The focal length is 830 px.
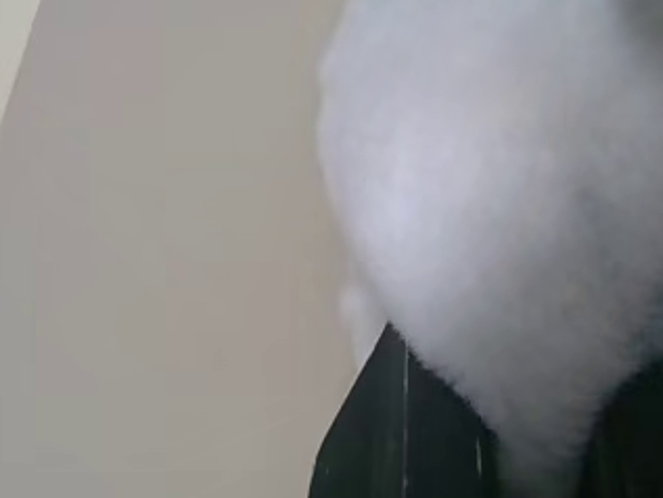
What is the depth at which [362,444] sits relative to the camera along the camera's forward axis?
0.064 meters

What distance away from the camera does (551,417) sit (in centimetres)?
6.4

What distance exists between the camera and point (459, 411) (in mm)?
64

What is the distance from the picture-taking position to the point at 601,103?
0.207ft

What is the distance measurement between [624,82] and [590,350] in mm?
22

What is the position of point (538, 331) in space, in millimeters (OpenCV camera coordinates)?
(16, 7, 64)

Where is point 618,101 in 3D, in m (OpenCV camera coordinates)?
(0.023, -0.012, 0.063)

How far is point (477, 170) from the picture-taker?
66mm

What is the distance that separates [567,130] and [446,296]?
1.6 cm

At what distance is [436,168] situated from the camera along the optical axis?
0.069 metres

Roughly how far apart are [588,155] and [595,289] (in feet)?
0.035

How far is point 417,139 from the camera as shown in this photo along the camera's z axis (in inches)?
2.85

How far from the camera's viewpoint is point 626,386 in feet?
0.211

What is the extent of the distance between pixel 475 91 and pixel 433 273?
16mm
